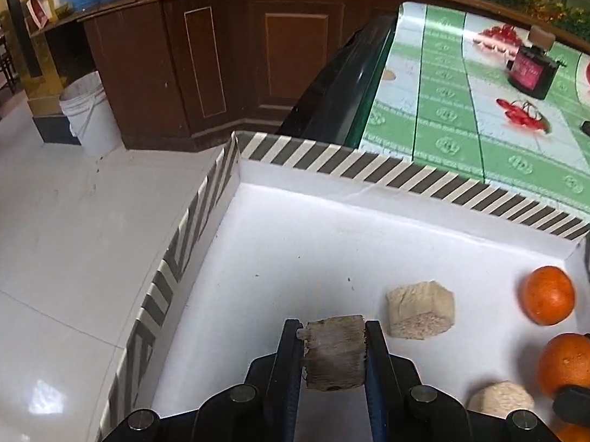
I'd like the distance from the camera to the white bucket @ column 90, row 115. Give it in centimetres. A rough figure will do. 116 centimetres from the camera.
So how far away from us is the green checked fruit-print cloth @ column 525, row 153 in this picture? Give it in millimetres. Its depth is about 257 millimetres.
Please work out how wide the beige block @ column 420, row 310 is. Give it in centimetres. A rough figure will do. About 3 centimetres.
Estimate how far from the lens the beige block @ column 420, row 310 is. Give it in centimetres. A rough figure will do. I'd estimate 13 centimetres.
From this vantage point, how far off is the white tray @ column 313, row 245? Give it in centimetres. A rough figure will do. Its depth is about 17 centimetres.
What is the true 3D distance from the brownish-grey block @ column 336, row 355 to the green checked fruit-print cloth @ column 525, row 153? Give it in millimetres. 261 millimetres or so.
